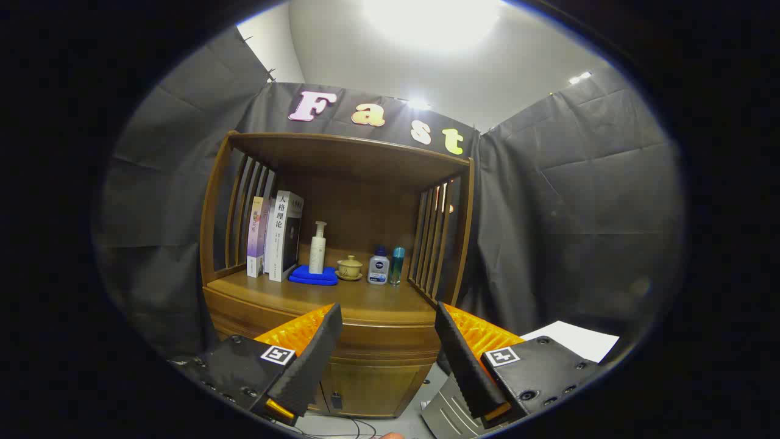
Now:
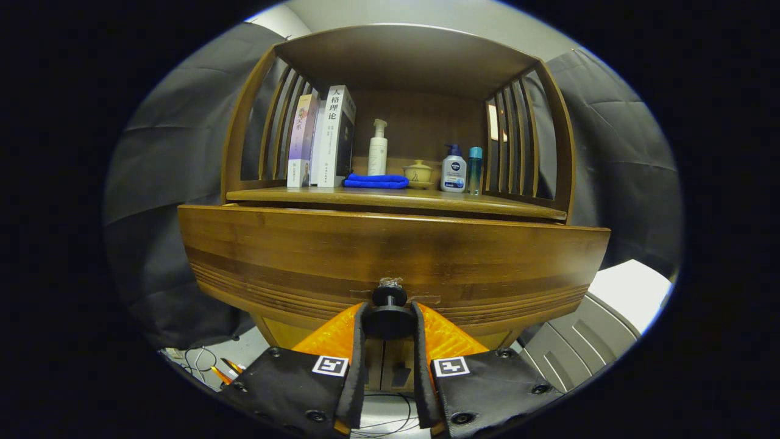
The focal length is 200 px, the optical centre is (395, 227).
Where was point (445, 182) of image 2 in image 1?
[370, 277]
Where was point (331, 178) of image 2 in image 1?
[279, 274]
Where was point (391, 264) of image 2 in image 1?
hidden
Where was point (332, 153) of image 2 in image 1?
[279, 256]
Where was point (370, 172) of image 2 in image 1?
[311, 266]
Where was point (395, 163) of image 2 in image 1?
[334, 254]
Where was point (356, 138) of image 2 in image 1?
[303, 227]
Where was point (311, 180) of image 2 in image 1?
[265, 270]
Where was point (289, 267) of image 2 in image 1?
hidden
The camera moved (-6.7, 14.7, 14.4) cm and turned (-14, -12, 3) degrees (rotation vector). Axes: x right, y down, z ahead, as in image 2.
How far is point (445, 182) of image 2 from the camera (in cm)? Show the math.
Match in image 1: (370, 277)
Lens distortion: too large to triangulate
Estimated depth ≈ 47.6 cm
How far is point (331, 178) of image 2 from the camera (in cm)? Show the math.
Match in image 1: (279, 274)
Lens distortion: too large to triangulate
Estimated depth ≈ 37.0 cm
